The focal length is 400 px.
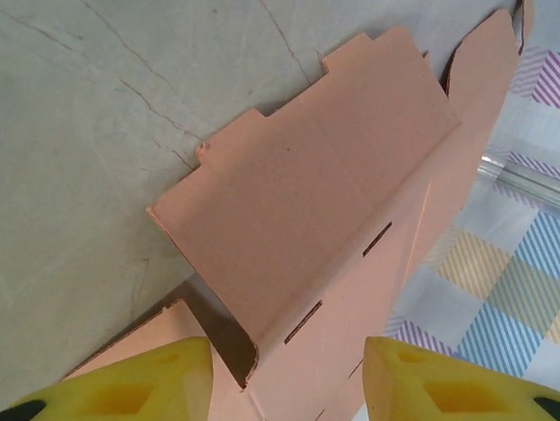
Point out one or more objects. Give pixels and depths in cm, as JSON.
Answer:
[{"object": "box", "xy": [321, 196], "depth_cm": 11.1}]

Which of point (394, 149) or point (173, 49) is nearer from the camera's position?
point (173, 49)

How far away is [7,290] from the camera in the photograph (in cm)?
6.9

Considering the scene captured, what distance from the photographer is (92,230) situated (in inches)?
3.01

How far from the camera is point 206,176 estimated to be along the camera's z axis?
0.091 metres

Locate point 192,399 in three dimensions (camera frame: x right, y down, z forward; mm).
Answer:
(-17, 36, 77)

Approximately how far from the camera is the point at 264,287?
0.102 metres

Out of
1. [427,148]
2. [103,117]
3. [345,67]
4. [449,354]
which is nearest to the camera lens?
[103,117]

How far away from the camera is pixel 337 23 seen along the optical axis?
105 millimetres

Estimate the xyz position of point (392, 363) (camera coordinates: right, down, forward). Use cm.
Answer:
(2.1, 2.9, 7.5)

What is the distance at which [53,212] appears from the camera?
0.225 feet

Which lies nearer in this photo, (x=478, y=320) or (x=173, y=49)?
(x=173, y=49)

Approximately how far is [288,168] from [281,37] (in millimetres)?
32

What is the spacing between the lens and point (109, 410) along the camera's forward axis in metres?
0.072

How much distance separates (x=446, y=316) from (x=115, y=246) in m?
0.623

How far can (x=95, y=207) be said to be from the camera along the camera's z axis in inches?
2.94

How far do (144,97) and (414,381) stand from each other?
0.226 feet
